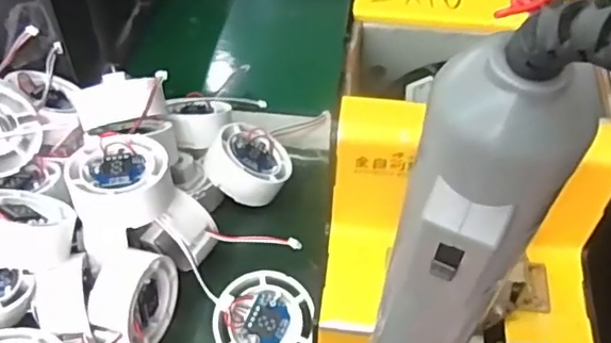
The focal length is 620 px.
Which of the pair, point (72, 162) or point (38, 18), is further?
point (38, 18)

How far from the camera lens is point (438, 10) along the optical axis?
0.317 meters

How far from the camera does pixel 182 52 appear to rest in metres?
0.565

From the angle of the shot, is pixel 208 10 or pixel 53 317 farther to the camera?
pixel 208 10

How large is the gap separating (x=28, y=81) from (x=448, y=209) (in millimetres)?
359

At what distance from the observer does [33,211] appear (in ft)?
1.074

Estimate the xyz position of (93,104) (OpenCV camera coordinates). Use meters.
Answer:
(-0.134, -0.041, 0.392)

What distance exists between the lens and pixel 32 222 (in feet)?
1.017

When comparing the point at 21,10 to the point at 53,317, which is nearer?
the point at 53,317

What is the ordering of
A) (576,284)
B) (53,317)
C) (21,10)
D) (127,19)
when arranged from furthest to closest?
(127,19) > (21,10) > (53,317) > (576,284)

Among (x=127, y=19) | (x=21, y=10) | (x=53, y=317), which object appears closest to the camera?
(x=53, y=317)

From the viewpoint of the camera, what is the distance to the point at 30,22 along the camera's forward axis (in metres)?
0.417

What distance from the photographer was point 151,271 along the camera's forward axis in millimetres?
330

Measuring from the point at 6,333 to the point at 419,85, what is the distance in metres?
0.247

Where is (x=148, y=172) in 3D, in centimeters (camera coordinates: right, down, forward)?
(-8.5, 0.1, 33.2)

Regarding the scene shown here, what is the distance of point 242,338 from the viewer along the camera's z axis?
12.62 inches

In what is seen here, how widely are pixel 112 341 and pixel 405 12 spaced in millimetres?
227

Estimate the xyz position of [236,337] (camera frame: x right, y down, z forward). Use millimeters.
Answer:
(-37, 88, 321)

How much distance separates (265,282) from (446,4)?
0.171 m

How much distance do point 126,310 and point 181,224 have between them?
0.195 ft

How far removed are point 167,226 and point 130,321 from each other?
0.056 m

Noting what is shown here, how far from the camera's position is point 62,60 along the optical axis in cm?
42.6

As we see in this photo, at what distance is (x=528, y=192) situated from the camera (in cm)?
12.5
